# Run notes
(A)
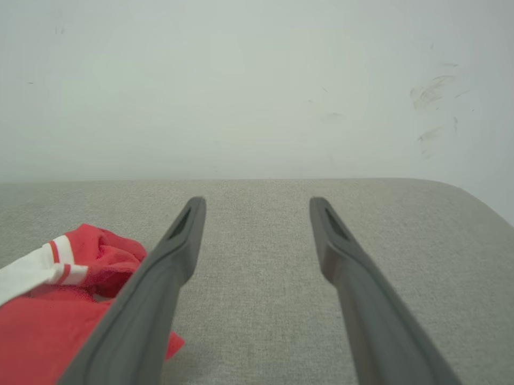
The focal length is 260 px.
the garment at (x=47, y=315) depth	142 mm.
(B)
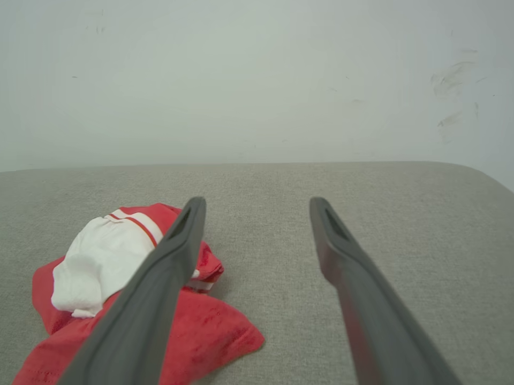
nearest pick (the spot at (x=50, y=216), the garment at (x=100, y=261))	The garment at (x=100, y=261).
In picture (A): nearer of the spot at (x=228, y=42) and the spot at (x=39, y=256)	The spot at (x=39, y=256).
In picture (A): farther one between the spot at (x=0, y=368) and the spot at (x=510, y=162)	The spot at (x=510, y=162).
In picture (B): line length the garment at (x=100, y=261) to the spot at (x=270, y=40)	505 mm.
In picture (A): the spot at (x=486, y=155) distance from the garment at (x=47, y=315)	786 mm.
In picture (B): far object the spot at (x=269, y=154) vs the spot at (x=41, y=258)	The spot at (x=269, y=154).
